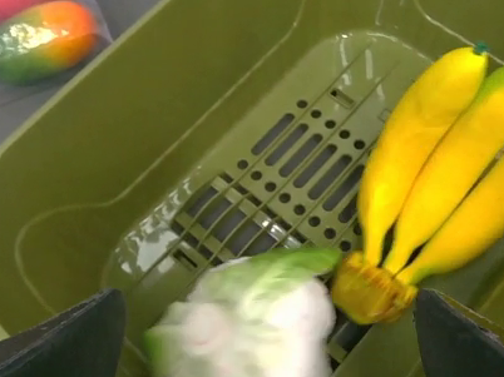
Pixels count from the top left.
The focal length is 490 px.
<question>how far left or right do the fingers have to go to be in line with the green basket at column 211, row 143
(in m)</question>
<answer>Left by 0.055m.</answer>
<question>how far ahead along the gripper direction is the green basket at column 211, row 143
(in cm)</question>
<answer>About 24.1cm.</answer>
